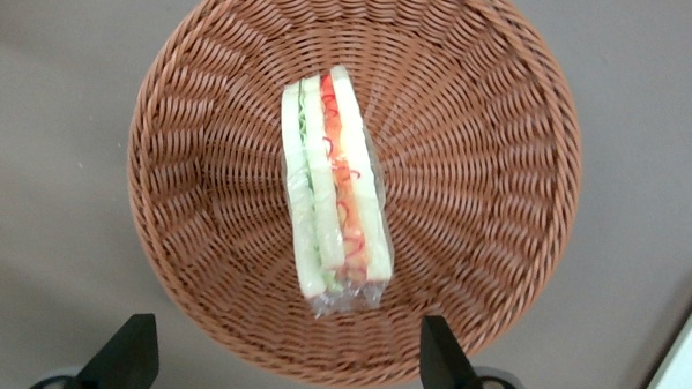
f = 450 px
Prompt: Which way, left or right, is the correct direction to pan the camera to centre the basket at 473,127?
a: left
b: right
Response: b: right

Prompt: If the camera were level and pointing due north, would the basket at 473,127 be toward the west or east?
a: east
b: west
Response: a: east

